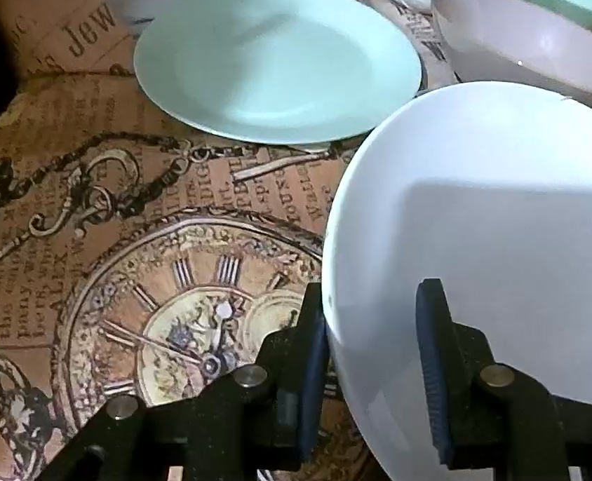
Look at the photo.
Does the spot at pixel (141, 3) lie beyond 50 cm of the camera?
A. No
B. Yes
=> A. No
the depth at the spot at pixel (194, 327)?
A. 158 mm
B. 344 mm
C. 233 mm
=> A. 158 mm
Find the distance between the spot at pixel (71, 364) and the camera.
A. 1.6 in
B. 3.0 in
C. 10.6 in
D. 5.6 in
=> D. 5.6 in
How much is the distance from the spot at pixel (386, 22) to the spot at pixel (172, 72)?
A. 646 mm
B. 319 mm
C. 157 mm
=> C. 157 mm
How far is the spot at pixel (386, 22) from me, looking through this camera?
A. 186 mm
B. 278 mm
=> B. 278 mm
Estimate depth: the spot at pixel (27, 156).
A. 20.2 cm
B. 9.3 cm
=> A. 20.2 cm
